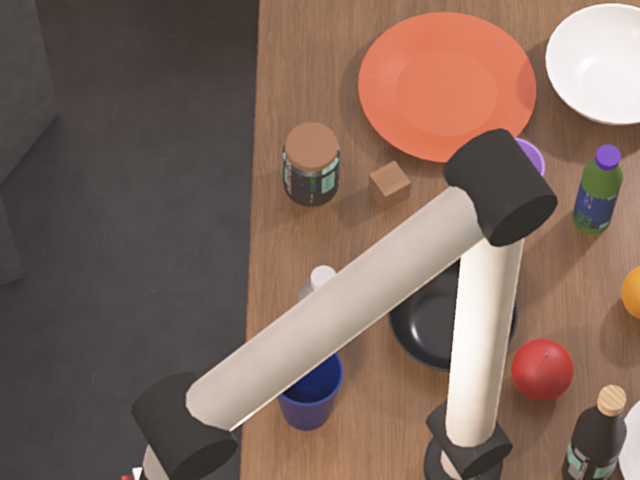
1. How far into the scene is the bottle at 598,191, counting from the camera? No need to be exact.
239 cm
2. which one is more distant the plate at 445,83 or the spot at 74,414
the spot at 74,414
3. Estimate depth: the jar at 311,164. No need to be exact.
242 cm
